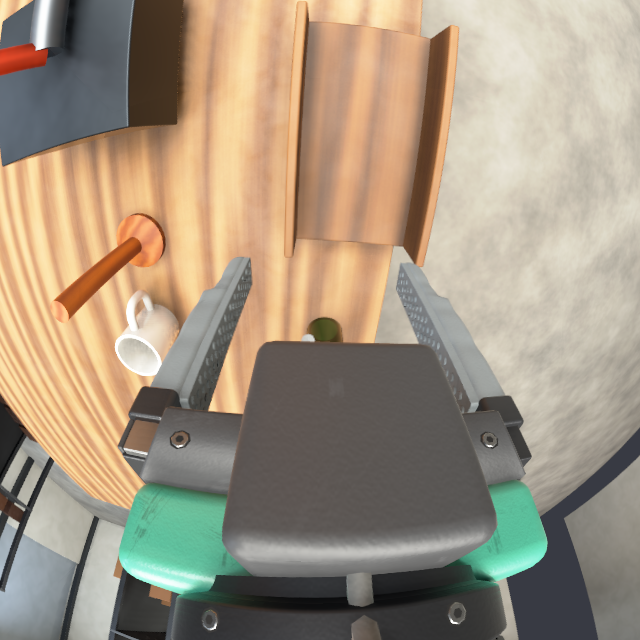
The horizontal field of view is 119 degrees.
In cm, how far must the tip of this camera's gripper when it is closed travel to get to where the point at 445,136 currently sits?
15.7

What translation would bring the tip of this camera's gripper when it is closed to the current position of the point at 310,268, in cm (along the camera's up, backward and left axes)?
(3.3, -18.3, 1.4)

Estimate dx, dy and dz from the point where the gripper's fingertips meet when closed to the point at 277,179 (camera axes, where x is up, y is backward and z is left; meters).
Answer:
(0.118, -0.124, 0.046)

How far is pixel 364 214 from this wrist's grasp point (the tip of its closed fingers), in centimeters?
15.0

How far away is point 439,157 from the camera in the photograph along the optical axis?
210 mm

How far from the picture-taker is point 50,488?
9.809 feet

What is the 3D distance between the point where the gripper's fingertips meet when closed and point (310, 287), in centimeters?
19.8

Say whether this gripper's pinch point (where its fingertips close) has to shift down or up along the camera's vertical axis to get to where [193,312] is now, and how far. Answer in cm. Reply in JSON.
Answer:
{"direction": "down", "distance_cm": 2.3}

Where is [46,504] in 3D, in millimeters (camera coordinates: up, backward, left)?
(-2866, -2793, 4249)

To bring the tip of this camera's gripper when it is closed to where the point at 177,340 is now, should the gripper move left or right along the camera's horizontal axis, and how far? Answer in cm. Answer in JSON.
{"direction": "left", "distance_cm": 5.3}

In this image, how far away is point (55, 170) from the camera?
0.256m

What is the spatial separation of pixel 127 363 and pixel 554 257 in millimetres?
1643

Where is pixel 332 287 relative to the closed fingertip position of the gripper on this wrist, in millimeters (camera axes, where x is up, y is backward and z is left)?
(13, -197, -12)

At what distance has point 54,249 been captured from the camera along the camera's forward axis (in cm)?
31.8

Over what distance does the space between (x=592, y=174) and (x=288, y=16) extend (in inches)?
59.89

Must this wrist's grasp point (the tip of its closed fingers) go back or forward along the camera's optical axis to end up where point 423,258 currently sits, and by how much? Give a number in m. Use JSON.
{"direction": "forward", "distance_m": 0.095}

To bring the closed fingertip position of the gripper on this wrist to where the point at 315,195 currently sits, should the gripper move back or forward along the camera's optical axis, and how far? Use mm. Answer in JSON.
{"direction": "forward", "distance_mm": 111}

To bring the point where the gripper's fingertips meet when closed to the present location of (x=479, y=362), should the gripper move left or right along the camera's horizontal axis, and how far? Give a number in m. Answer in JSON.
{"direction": "right", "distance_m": 0.052}

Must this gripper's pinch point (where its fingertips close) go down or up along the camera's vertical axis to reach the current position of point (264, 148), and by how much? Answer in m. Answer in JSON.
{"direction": "up", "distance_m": 0.145}

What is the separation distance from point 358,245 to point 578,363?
217.3 centimetres
